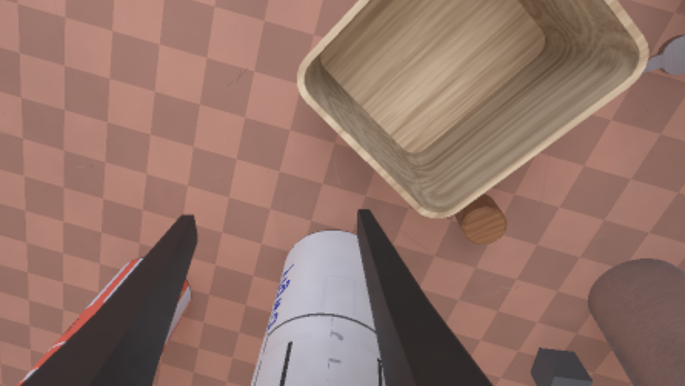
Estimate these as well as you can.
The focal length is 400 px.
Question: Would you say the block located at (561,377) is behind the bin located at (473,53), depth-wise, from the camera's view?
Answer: Yes

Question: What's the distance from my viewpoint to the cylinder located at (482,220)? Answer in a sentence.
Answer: The z-distance from the camera to the cylinder located at (482,220) is 8.8 in.

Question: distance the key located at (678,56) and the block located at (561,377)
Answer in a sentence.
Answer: In the real scene, the key located at (678,56) and the block located at (561,377) are separated by 7.6 in, point to point.

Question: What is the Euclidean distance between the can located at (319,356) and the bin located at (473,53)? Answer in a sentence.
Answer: The distance separating the can located at (319,356) and the bin located at (473,53) is roughly 6.3 in.

